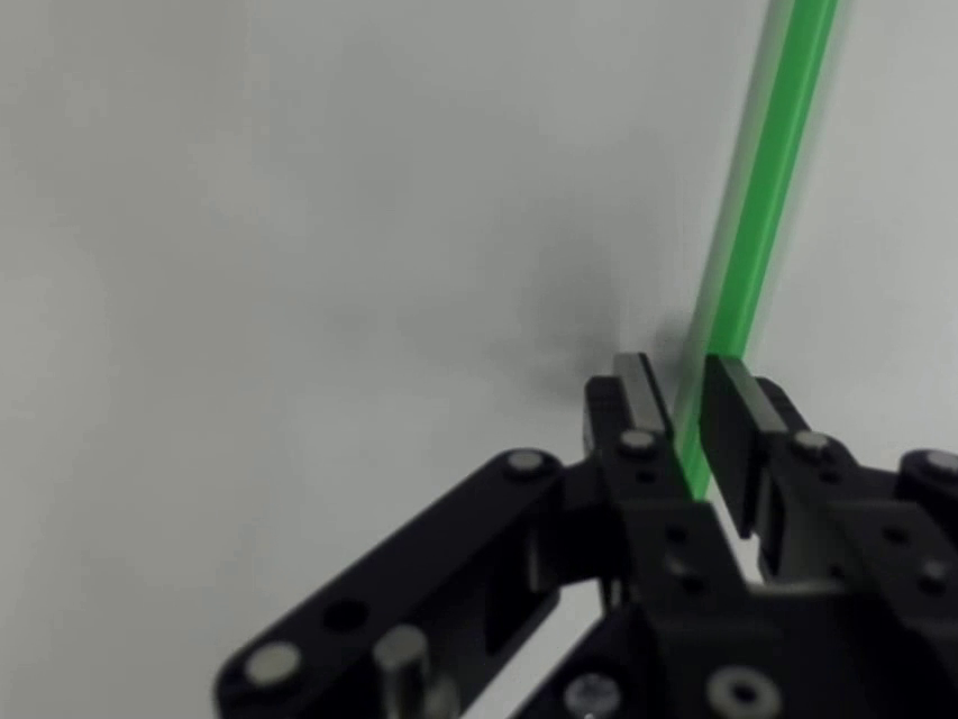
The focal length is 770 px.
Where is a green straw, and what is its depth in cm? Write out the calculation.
Location: (781, 135)
Edge pixels: (725, 190), (784, 205)
Size in pixels = √((784 - 725)² + (205 - 190)²) = 61 px
Real size ≈ 1.3 cm
Distance from the camera = focal length · real size / size in pixels = 770 · 1.3 / 61 = 16.4 cm
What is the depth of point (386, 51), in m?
0.16
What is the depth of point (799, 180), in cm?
16.4
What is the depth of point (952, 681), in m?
0.07
